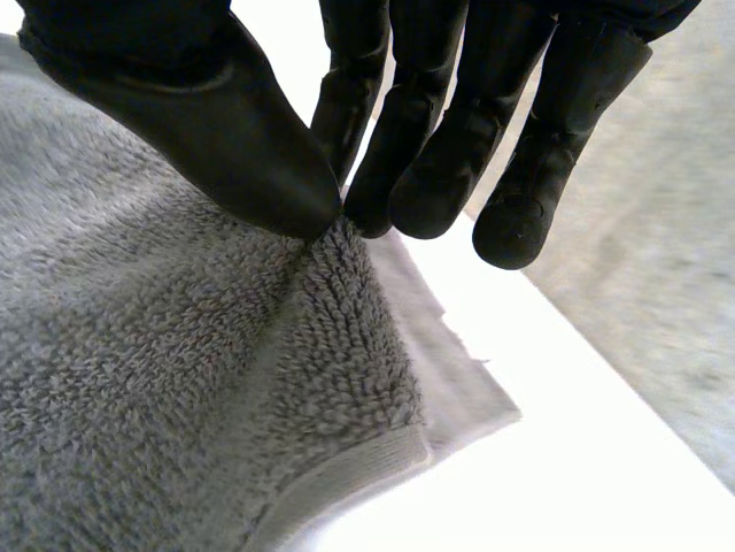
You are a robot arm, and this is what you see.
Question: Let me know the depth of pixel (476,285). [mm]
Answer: 527 millimeters

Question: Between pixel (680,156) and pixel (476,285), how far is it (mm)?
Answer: 298 millimeters

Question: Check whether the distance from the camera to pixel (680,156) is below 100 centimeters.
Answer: yep

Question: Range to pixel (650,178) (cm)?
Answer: 56.7 centimeters

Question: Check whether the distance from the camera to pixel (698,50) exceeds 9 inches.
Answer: yep

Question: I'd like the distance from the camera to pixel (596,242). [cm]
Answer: 61.1 centimeters

